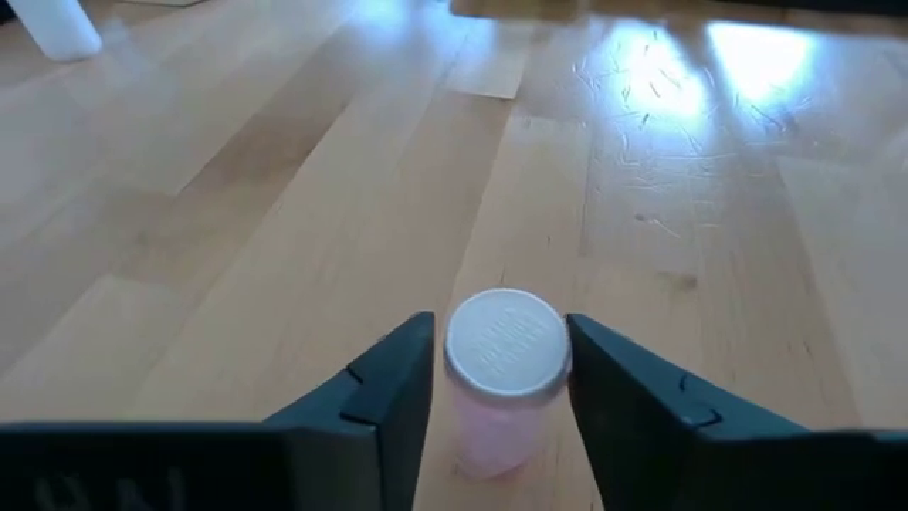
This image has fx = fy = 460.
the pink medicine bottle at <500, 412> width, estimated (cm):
2.4
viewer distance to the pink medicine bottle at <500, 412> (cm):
9.4
